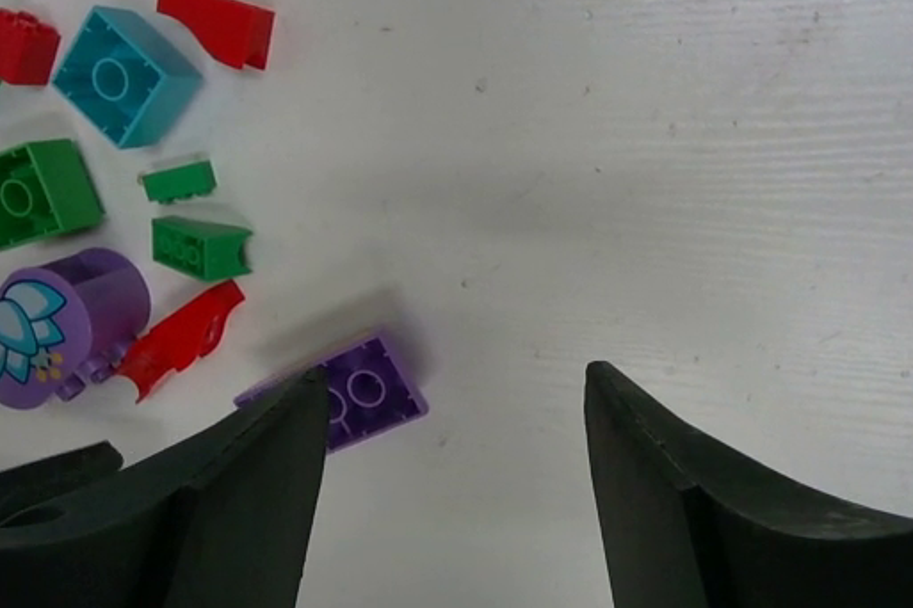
To be in line with the green lego near (32, 189), the fingertips should slide 14.9 cm left.
To be level with the green lego near (32, 189), the gripper must still advance 10.0 cm.
